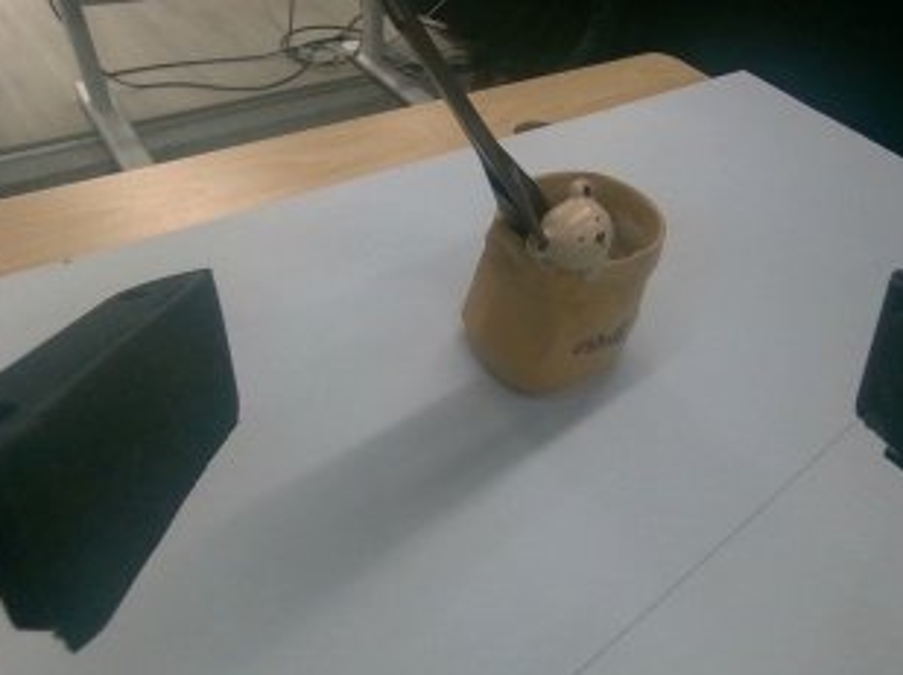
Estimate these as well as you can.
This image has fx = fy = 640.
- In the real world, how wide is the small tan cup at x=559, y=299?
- Somewhere near 7.6 cm.
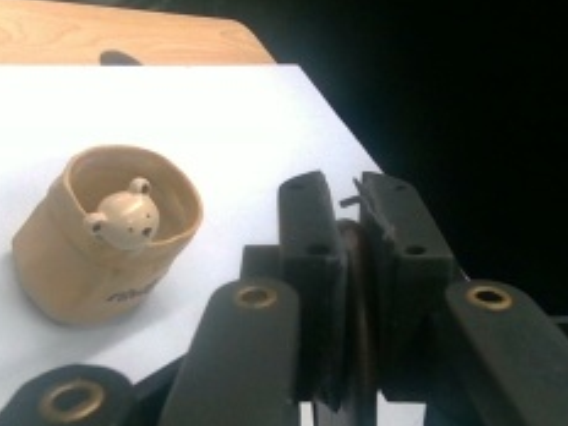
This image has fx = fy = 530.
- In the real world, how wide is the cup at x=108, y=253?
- Somewhere near 7.2 cm.
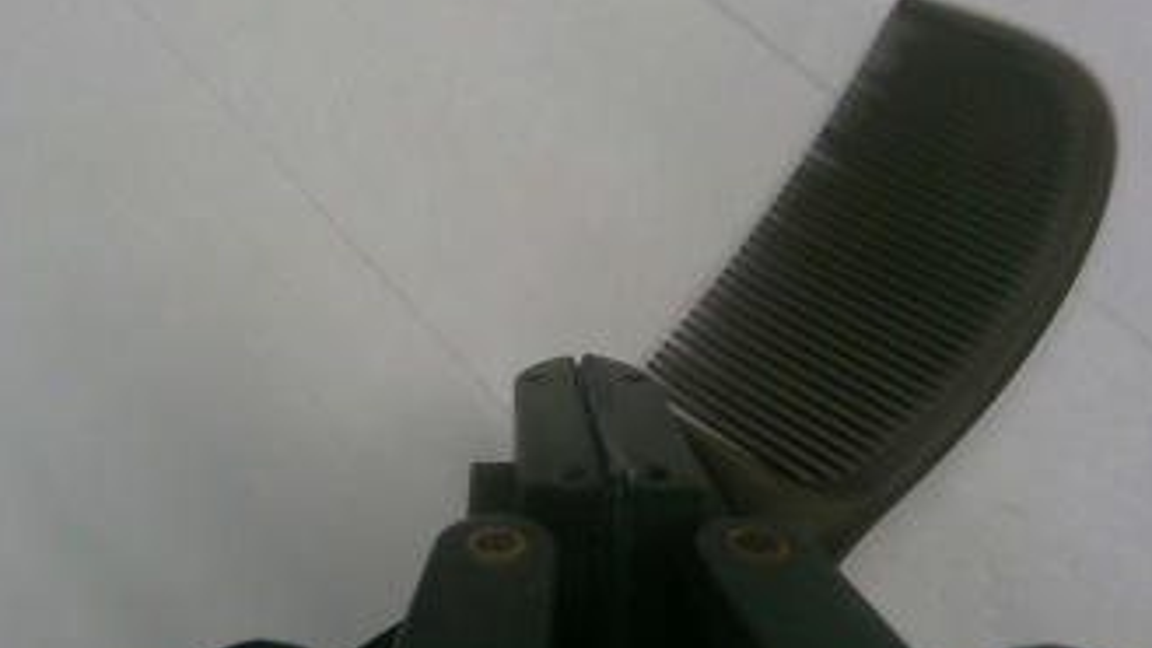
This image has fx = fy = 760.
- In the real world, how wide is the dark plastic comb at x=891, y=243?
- Somewhere near 5.2 cm.
